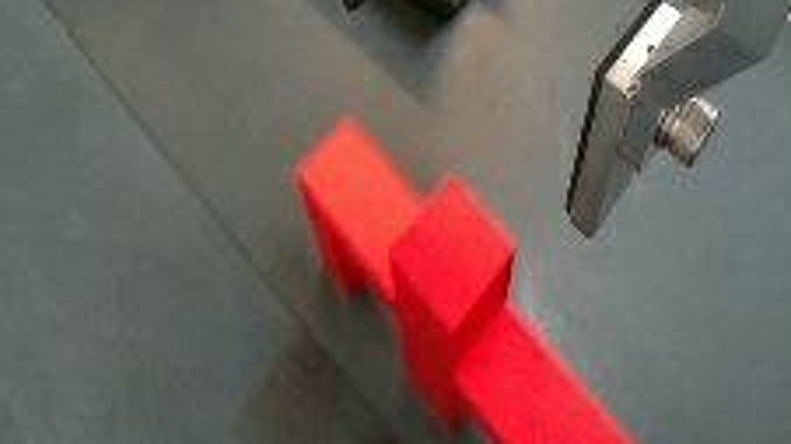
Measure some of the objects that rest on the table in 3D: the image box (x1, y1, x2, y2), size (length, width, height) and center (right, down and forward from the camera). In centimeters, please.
1. red plastic block: [392, 178, 514, 427]; [3.5, 3.2, 10.1]; [2.3, 3.0, 22.1] cm

